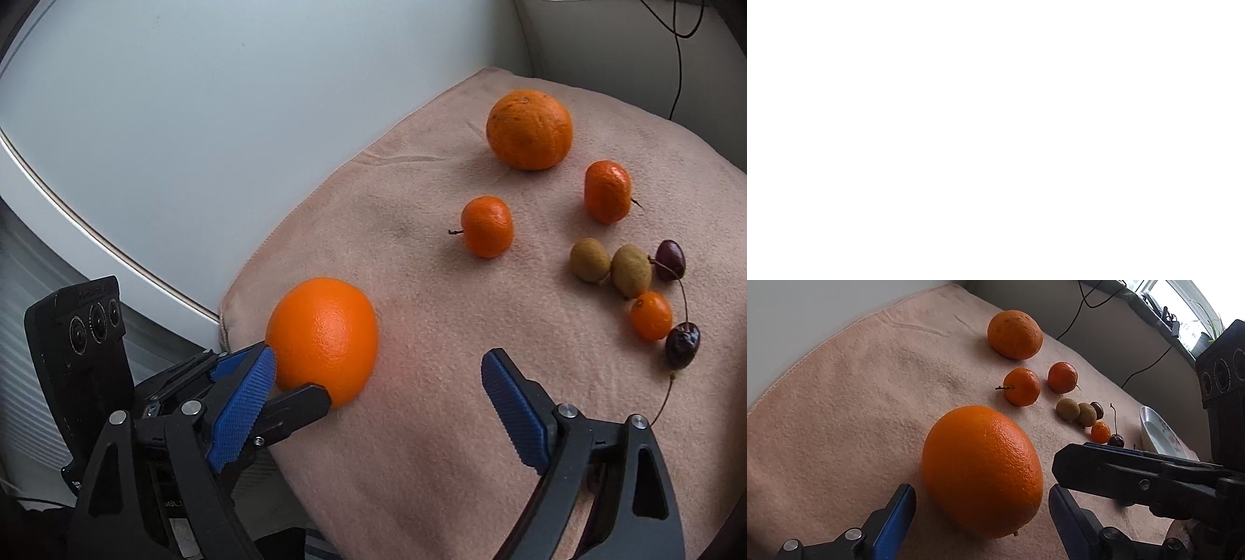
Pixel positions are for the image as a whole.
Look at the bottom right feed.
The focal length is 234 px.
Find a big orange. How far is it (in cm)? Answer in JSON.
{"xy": [982, 470], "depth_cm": 9.9}
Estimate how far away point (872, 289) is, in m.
0.19
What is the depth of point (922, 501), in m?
0.13
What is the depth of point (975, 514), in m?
0.10
